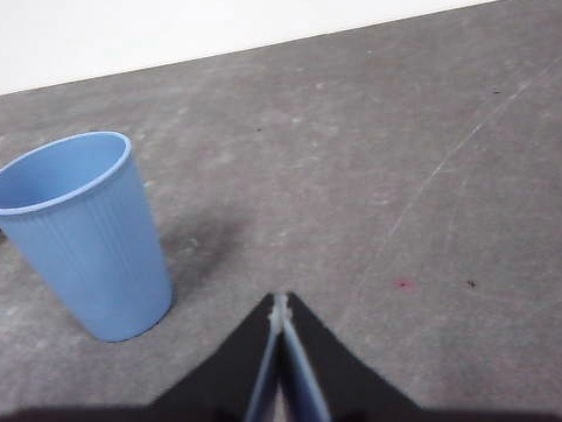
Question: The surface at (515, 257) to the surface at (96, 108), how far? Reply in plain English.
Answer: Just about 22.2 inches.

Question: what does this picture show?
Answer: it's a view from a gripper looking across a scuffed surface, with an open container off to one side.

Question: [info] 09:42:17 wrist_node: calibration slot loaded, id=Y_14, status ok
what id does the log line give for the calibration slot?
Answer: Y_14

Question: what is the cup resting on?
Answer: the cup is on the grey surface.

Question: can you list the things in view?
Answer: blue cup, grey surface, gripper tips

